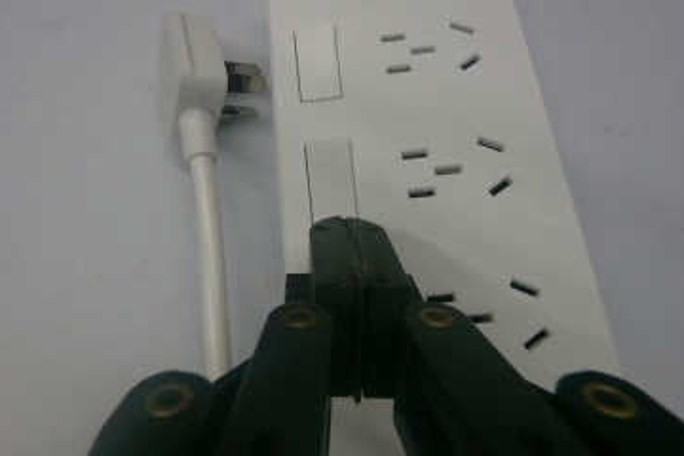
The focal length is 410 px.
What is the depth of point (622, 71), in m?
0.156
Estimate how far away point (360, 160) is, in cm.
12.7
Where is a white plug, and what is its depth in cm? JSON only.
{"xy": [196, 82], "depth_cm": 12.9}
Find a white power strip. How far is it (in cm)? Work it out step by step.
Pixel: (418, 152)
Opposite edges: (281, 203), (565, 183)
Span in the image = √((565 − 281)² + (203 − 183)²) = 285 px
Actual span ≈ 8.4 cm
Depth = focal length × actual span ÷ span in the image = 410 × 8.4 ÷ 285 = 12.1 cm
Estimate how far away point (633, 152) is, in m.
0.147
